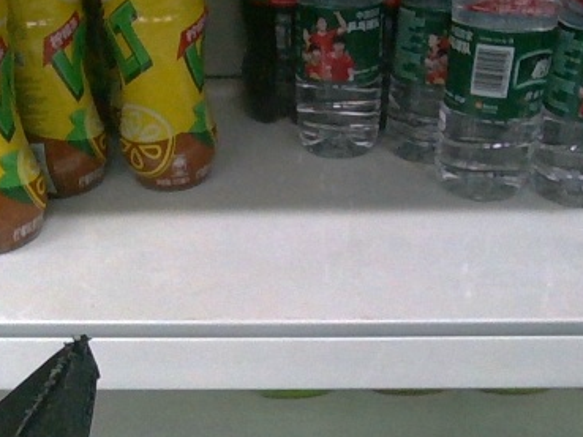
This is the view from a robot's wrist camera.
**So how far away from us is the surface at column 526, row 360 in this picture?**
32.4 centimeters

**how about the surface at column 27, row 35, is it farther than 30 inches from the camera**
no

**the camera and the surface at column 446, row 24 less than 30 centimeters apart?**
no

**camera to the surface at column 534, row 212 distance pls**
41.9 centimeters

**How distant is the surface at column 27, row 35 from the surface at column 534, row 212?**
33.5 centimeters

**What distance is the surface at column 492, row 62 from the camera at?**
38.1 centimeters

